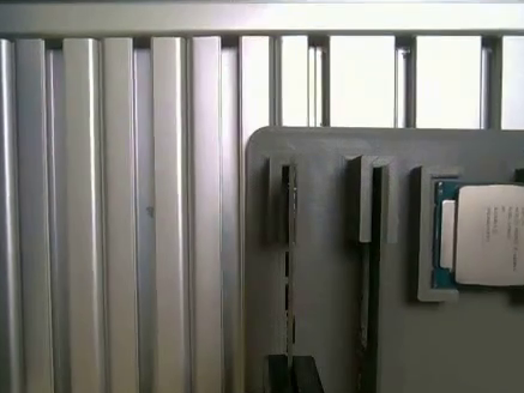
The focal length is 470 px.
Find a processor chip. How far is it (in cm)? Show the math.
Location: (501, 217)
Opposite edges: (498, 286), (501, 185)
Size in pixels = √((501 − 498)² + (286 − 185)²) = 101 px
True size ≈ 4.2 cm
Depth = focal length × true size / size in pixels = 470 × 4.2 / 101 = 19.5 cm
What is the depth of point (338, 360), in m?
0.21
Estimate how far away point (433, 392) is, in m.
0.21
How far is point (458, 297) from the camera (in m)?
0.21
